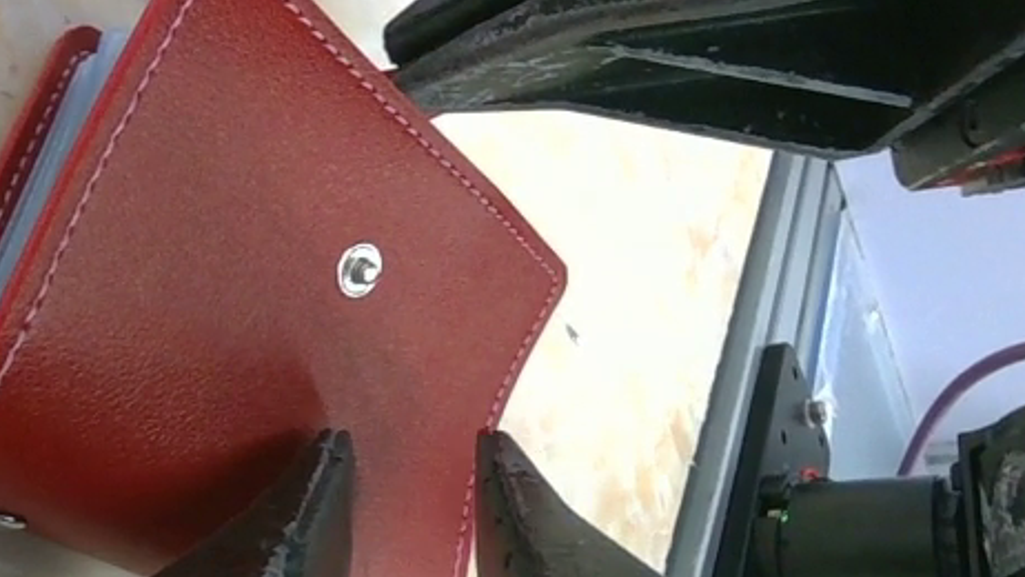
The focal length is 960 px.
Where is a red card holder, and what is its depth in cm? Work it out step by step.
Location: (200, 338)
Opposite edges: (144, 570), (346, 39)
Size in the image = √((346 − 144)² + (570 − 39)²) = 568 px
Physical size ≈ 7.9 cm
Distance = focal length × physical size ÷ size in the image = 960 × 7.9 ÷ 568 = 13.4 cm
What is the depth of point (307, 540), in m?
0.100
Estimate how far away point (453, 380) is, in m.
0.168
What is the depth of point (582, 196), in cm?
29.0
